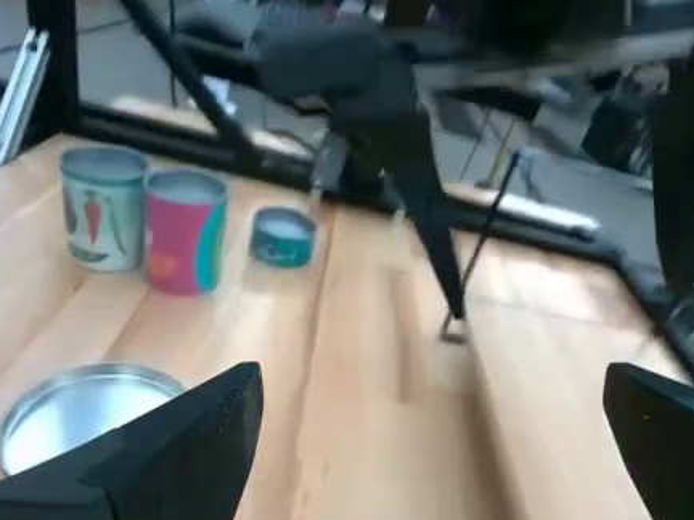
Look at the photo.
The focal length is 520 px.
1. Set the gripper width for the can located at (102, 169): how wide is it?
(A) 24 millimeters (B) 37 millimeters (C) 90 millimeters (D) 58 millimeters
D
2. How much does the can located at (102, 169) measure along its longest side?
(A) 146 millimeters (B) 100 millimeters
B
